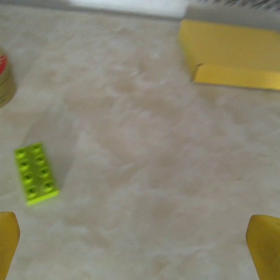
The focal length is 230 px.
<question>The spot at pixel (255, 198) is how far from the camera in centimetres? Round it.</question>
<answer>About 28 centimetres</answer>
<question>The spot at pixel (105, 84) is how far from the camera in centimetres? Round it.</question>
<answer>About 34 centimetres</answer>
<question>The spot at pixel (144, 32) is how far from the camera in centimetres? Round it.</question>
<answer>About 44 centimetres</answer>
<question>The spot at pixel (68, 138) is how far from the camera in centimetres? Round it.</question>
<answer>About 27 centimetres</answer>
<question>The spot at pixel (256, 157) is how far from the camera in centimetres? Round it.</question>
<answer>About 31 centimetres</answer>
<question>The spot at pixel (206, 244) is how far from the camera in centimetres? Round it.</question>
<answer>About 23 centimetres</answer>
